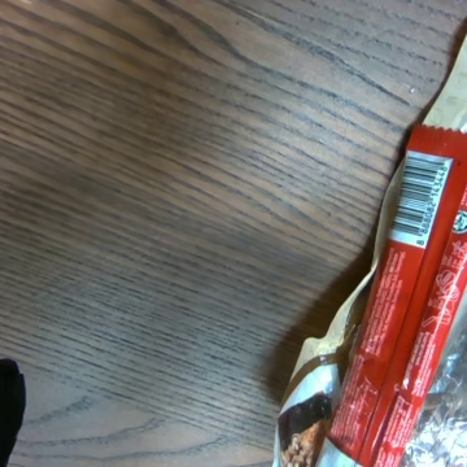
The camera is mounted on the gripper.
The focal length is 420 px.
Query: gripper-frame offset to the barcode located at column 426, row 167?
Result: Right: 6.6 centimetres; up: 2.8 centimetres; forward: 7.3 centimetres.
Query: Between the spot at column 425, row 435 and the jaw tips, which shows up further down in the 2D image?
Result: The spot at column 425, row 435.
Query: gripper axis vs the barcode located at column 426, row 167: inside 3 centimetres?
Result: No.
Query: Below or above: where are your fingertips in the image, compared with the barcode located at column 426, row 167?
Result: Below.
